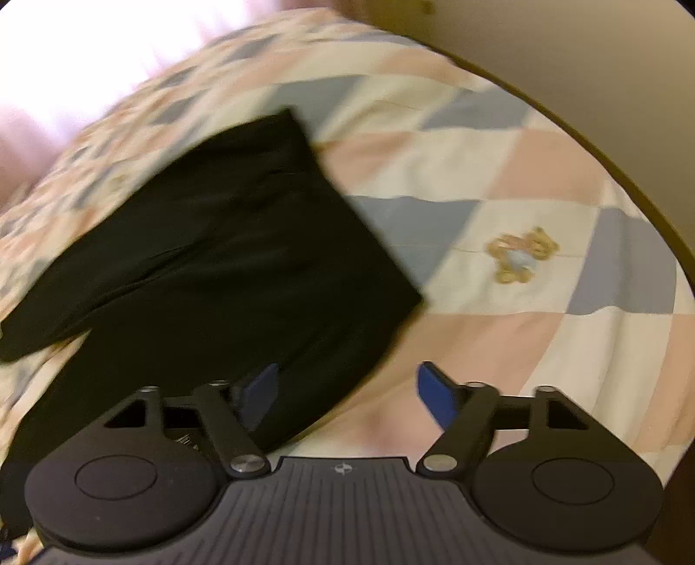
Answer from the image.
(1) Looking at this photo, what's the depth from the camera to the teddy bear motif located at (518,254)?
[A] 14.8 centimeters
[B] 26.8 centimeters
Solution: [B] 26.8 centimeters
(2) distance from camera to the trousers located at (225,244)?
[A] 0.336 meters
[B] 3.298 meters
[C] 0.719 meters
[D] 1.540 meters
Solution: [A] 0.336 meters
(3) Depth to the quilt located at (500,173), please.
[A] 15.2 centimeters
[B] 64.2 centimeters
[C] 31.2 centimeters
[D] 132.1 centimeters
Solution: [C] 31.2 centimeters
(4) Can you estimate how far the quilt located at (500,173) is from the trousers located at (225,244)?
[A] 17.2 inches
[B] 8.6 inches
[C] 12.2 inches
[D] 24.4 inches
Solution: [C] 12.2 inches
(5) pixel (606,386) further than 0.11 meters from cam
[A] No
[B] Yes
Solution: [B] Yes
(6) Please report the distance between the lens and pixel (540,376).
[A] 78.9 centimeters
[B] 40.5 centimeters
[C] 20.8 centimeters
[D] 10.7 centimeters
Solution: [C] 20.8 centimeters
